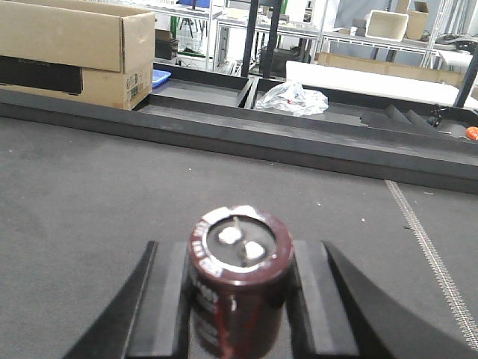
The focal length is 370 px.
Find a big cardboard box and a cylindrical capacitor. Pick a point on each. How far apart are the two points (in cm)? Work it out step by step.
Big cardboard box: at (77, 50), depth ~ 92.1 cm
Cylindrical capacitor: at (241, 252), depth ~ 10.2 cm
Offset across the image ~ 50.4 cm
Depth offset = 92.1 - 10.2 = 81.9 cm
Distance = sqrt(offset across the image**2 + depth offset**2) = sqrt(50.4**2 + 81.9**2) = 96.2 cm
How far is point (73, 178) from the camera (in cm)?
77.6
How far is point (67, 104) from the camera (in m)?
0.956
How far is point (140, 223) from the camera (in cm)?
67.2
